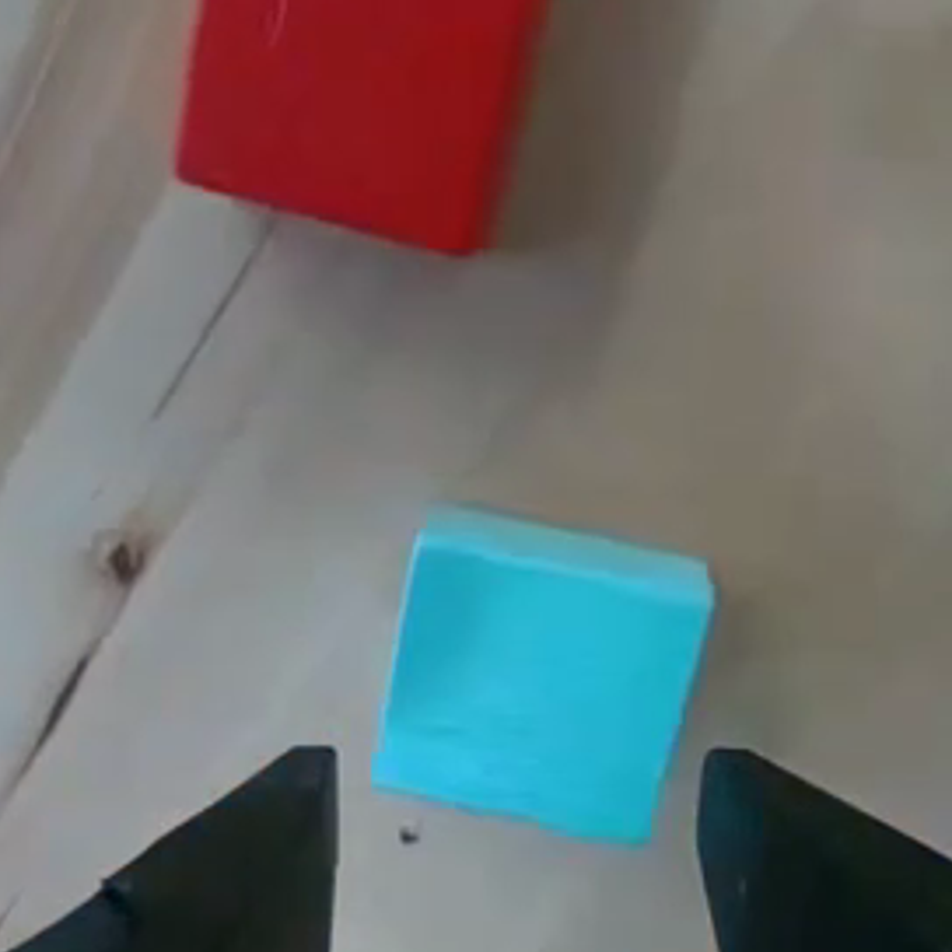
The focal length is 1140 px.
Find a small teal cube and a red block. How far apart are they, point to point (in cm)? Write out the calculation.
Small teal cube: at (537, 680), depth ≈ 10.6 cm
Red block: at (369, 99), depth ≈ 9.4 cm
Offset in the image plane ≈ 5.1 cm
Depth offset = 10.6 - 9.4 = 1.2 cm
Straight-line distance = √(offset in the image plane² + depth offset²) = √(5.1² + 1.2²) = 5.2 cm
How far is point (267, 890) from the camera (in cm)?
7.5
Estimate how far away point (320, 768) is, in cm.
10.1
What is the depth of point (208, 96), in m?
0.096
